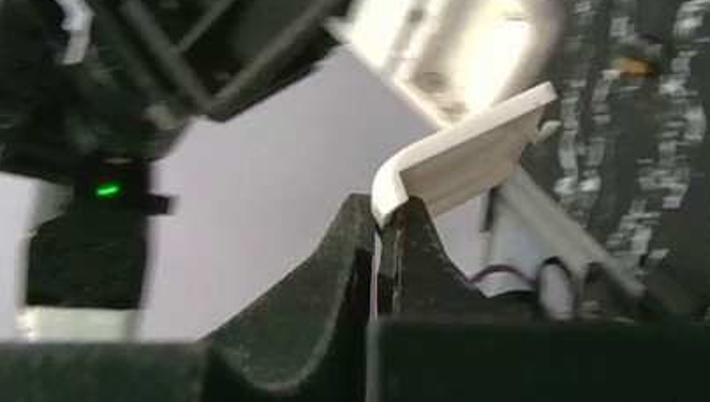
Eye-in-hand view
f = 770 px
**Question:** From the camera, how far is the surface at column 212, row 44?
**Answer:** 24.5 centimetres

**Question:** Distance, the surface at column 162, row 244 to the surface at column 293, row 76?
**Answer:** 57.6 centimetres

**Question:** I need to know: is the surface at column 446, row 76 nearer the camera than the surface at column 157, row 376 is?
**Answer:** no

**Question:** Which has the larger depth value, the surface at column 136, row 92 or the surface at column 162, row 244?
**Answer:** the surface at column 162, row 244

